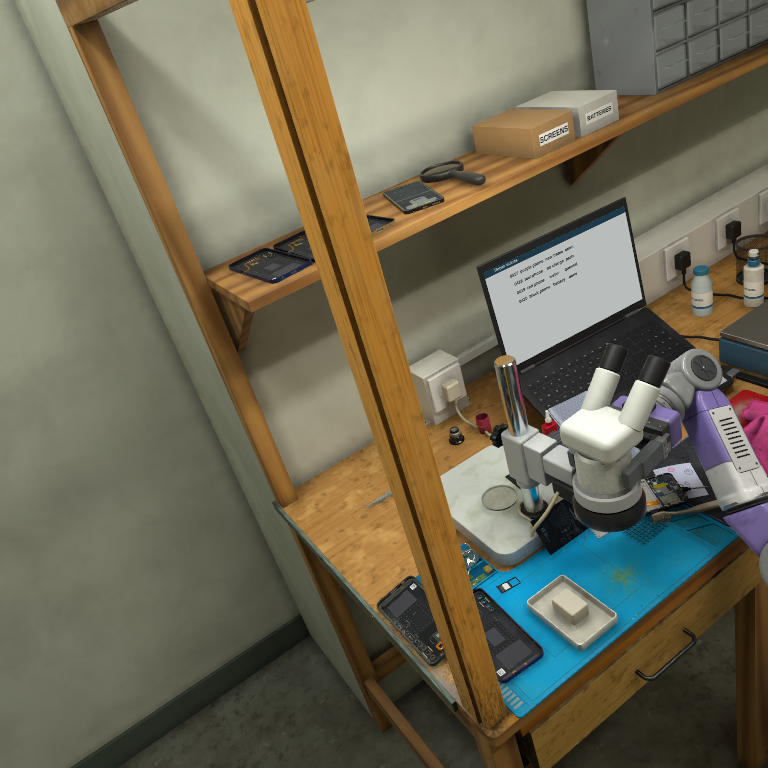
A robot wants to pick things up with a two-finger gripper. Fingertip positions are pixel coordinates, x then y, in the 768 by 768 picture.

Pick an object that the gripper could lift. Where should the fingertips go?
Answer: [[548, 596], [593, 630]]

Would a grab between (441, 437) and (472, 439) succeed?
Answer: Yes

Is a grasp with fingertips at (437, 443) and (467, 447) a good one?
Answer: No

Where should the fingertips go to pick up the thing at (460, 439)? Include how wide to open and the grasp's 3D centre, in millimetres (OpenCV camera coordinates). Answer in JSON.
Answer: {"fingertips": [[443, 438], [469, 438]], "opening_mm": 57, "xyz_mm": [149, 112, 1475]}

